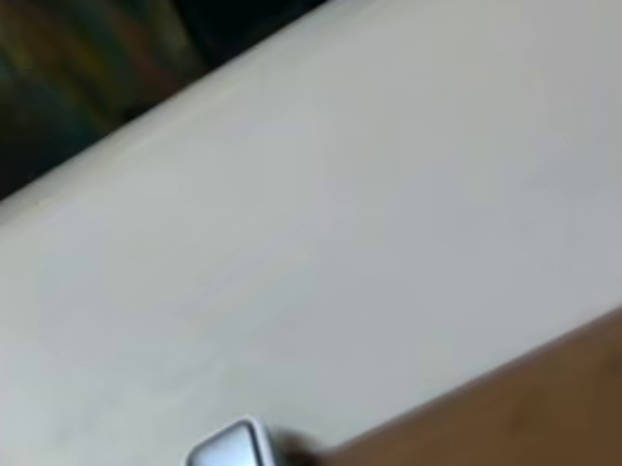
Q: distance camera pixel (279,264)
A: approximately 0.676 meters
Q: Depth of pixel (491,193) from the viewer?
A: approximately 0.646 meters
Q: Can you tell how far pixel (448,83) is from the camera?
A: approximately 0.621 meters
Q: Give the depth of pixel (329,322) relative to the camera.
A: approximately 0.689 meters
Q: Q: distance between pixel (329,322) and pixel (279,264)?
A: approximately 0.075 meters
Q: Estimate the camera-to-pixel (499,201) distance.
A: approximately 0.648 meters
